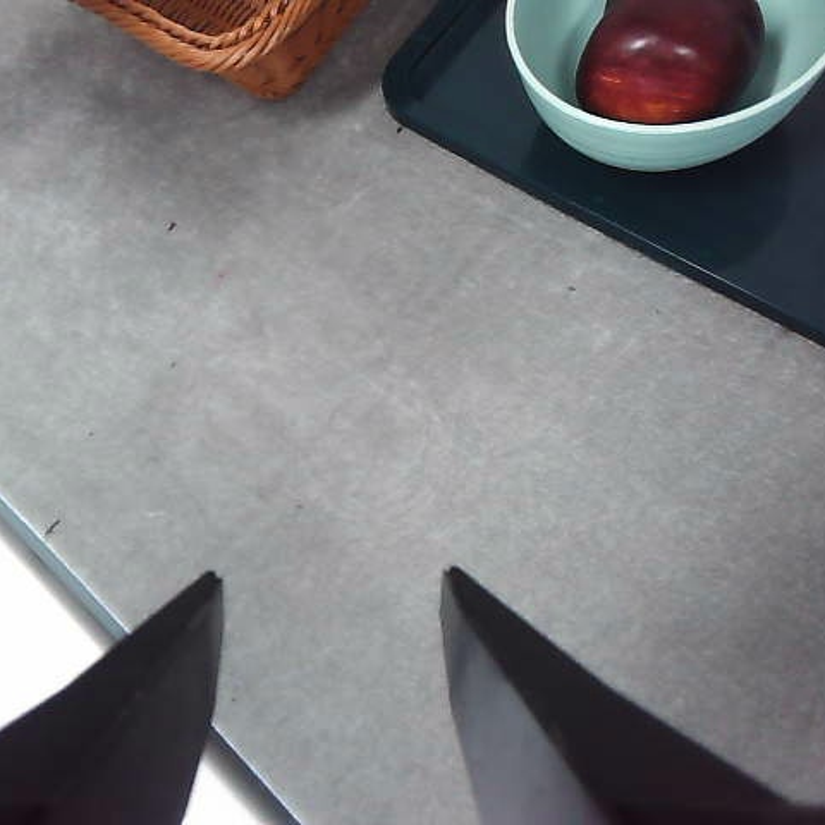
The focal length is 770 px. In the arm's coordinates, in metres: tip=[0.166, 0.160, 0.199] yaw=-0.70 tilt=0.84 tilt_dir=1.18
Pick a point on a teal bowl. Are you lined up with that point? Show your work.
Teal bowl: pixel (549, 33)
Spot straight below the gripper: (488, 688)
Gap right in the image ≈ 0.051 m
Gap up in the image ≈ 0.248 m
Image right, in the arm's axes = (cos(yaw), sin(yaw)) = (cos(-0.70), sin(-0.70)) = (0.765, -0.644)
Image up, in the arm's axes = (-sin(yaw), cos(yaw)) = (0.644, 0.765)
Move = gap right × image right + gap up × image up = 0.051 × (0.765, -0.644) + 0.248 × (0.644, 0.765) = (0.199, 0.157) m
New position = tip + move = (0.166, 0.160) + (0.199, 0.157) = (0.365, 0.317) m
Length of the move = √(0.199² + 0.157²) = 0.253 m
Lined up (within 0.02 m)? 0.253 ≥ 0.02, so no
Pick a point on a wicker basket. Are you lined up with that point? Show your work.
Wicker basket: pixel (263, 43)
Spot straight below the gripper: (488, 688)
Gap right in the image ≈ -0.065 m
Gap up in the image ≈ 0.258 m
Image right, in the arm's axes = (cos(yaw), sin(yaw)) = (cos(-0.70), sin(-0.70)) = (0.765, -0.644)
Image up, in the arm's axes = (-sin(yaw), cos(yaw)) = (0.644, 0.765)
Move = gap right × image right + gap up × image up = -0.065 × (0.765, -0.644) + 0.258 × (0.644, 0.765) = (0.116, 0.239) m
New position = tip + move = (0.166, 0.160) + (0.116, 0.239) = (0.282, 0.399) m
Length of the move = √(0.116² + 0.239²) = 0.266 m
Lined up (within 0.02 m)? 0.266 ≥ 0.02, so no
